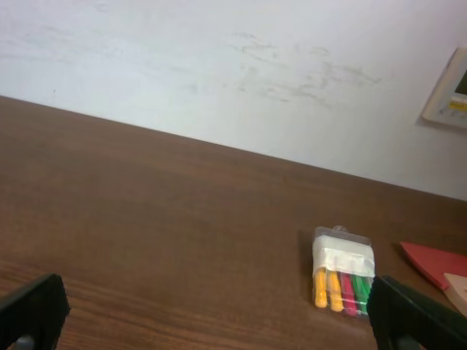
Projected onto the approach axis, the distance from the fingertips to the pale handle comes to 0.200m.
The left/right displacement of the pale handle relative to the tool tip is 0.287m to the right.
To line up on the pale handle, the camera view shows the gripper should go down.
